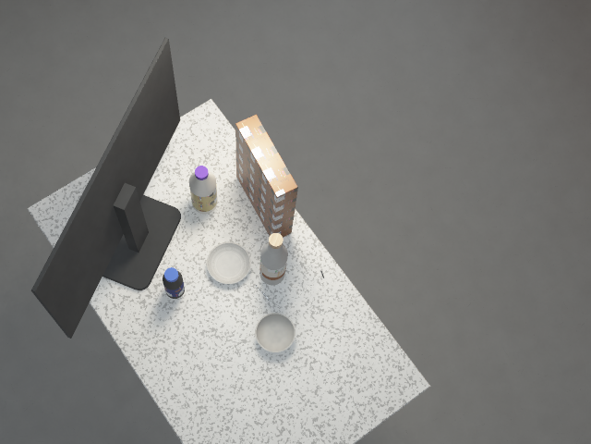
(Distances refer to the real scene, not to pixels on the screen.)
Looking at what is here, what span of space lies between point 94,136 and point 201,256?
1049 mm

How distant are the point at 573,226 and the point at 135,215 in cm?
163.2

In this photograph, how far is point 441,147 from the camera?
9.822ft

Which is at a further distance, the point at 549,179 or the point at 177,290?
the point at 549,179

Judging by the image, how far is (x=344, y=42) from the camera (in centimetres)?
312.2

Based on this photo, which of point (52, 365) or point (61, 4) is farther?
point (61, 4)

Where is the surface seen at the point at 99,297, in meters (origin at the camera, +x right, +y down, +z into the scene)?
(-0.450, 0.173, 2.015)

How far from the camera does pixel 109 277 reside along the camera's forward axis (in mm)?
2023

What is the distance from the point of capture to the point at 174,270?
1.923m

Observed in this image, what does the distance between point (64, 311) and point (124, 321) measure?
26.1 centimetres

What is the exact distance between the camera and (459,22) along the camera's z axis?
10.427ft

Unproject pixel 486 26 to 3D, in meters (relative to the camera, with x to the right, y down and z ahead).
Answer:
(0.691, -0.707, 3.179)

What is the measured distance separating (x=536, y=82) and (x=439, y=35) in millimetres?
385

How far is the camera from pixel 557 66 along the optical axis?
123.45 inches

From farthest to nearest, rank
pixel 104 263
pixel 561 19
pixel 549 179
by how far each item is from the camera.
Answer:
pixel 561 19 → pixel 549 179 → pixel 104 263

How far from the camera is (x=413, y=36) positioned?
3.146m

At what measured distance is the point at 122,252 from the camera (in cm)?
204.5
